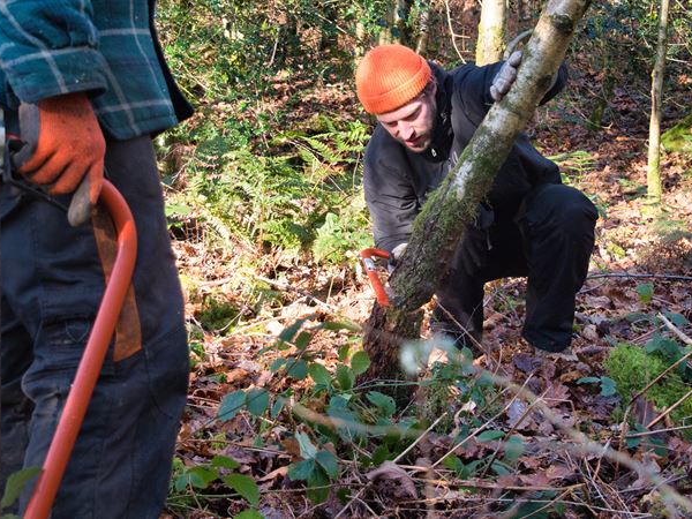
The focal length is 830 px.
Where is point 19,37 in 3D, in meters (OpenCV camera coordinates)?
(-0.71, -0.49, 1.83)

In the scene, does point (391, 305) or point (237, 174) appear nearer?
point (391, 305)

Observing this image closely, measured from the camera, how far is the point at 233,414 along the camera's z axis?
285 centimetres

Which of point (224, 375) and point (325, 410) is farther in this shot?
point (224, 375)

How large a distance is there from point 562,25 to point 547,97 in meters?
0.76

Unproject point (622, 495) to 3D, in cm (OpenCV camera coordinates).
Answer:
(93, 79, 275)

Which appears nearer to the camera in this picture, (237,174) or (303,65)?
(237,174)

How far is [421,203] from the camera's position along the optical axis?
4521 mm

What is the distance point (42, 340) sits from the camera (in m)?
1.96

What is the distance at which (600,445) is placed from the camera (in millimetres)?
2819

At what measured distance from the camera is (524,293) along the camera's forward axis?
19.4 ft

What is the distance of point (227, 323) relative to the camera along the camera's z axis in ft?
17.6

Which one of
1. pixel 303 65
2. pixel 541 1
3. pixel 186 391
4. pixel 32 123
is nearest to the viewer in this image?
pixel 32 123

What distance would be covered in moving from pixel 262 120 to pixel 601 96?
8.01 metres

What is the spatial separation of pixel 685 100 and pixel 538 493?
1366 centimetres

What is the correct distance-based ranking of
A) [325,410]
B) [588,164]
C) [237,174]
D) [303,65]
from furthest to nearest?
1. [588,164]
2. [303,65]
3. [237,174]
4. [325,410]

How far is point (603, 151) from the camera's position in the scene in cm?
1321

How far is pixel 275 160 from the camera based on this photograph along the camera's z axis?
7.22 m

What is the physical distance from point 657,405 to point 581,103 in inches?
481

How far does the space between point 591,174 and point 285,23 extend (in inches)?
193

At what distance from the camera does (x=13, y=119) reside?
6.37 feet

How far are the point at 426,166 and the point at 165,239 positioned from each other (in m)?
2.53

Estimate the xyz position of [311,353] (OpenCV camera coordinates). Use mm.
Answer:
(-130, 361, 3179)
